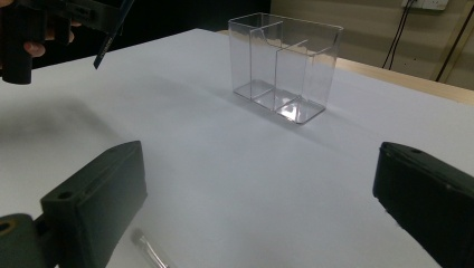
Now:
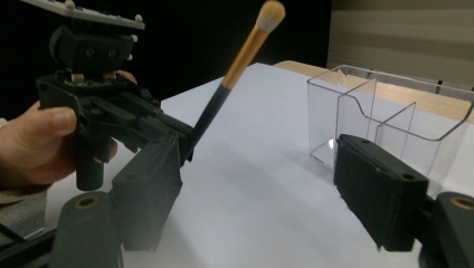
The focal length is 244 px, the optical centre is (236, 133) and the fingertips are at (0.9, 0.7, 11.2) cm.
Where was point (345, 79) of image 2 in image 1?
[262, 25]
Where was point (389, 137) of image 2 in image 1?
[285, 58]
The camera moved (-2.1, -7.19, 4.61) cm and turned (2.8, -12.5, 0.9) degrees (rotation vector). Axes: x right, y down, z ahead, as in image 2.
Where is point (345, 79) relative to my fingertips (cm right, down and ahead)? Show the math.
In image 1: (262, 25)
Lens distortion: small
With the camera's turn undone = (262, 25) rotated by (-2.8, 12.5, -0.9) degrees = (315, 33)
Parallax in y = 33 - 79 = -46 px
Pixels from centre = 33 - 133 = -100 px
Depth = (focal length * move down - pixels from centre * move ahead) / parallax = (244 * (-7.19) - (-100) * 4.61) / (-46) = (-1754.36 - (-461)) / (-46) = -1293.36 / (-46) = 28.1 cm
Right of the camera ≈ 12.7 cm
Down from the camera ≈ -6.2 cm
Offset = (right, down, depth) - fingertips = (12.7, -6.2, 28.1) - (0.9, 0.7, 11.2) = (11.8, -6.9, 16.9) cm
Between the fingers? no
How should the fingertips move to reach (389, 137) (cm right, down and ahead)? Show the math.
In image 1: (285, 58)
Lens distortion: small
With the camera's turn undone = (285, 58) rotated by (-2.8, 12.5, -0.9) degrees = (342, 65)
Parallax in y = 65 - 137 = -72 px
Pixels from centre = 65 - 133 = -68 px
Depth = (focal length * move down - pixels from centre * move ahead) / parallax = (244 * (-7.19) - (-68) * 4.61) / (-72) = (-1754.36 - (-313.48)) / (-72) = -1440.88 / (-72) = 20.0 cm
Right of the camera ≈ 12.7 cm
Down from the camera ≈ 0.4 cm
Offset = (right, down, depth) - fingertips = (12.7, 0.4, 20.0) - (0.9, 0.7, 11.2) = (11.8, -0.3, 8.8) cm
Between the fingers? no
